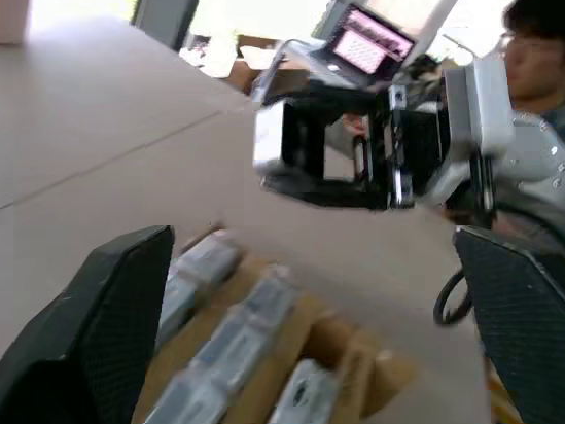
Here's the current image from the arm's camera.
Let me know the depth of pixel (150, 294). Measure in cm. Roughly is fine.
Estimated at 8 centimeters.

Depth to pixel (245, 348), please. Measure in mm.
Pixel (245, 348) sits about 224 millimeters away.

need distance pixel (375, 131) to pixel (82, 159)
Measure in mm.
I get 267 millimeters.

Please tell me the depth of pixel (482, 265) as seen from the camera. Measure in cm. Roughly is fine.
Looks like 9 centimeters.

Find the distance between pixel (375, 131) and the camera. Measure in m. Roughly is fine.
I'd estimate 0.23 meters.

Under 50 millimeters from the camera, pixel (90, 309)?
nope

